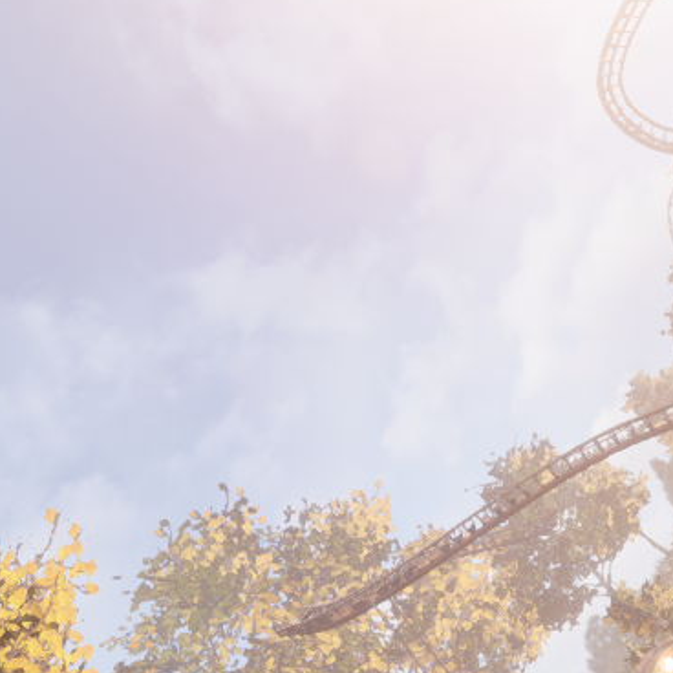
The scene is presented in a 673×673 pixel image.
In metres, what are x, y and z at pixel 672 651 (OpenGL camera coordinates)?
(11.63, -10.61, -22.24)

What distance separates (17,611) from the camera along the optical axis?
17876 millimetres

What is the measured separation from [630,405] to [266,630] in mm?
47626

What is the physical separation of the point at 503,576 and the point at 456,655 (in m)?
8.71

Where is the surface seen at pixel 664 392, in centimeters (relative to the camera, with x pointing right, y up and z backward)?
(3643, -547, -6677)

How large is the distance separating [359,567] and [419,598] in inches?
268

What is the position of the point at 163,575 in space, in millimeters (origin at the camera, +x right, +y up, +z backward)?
(-18003, -23983, -65223)

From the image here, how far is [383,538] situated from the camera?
6768 cm

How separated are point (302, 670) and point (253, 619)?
605 cm

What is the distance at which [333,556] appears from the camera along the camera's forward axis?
204 ft

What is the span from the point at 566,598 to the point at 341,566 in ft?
66.6

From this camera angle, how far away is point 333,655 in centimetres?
5649

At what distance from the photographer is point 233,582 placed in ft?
213

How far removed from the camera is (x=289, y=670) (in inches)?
2124

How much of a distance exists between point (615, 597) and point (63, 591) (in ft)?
111

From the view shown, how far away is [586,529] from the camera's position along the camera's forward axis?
5348cm

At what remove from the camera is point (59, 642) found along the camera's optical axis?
62.7ft

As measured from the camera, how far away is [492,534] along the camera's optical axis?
5898 centimetres
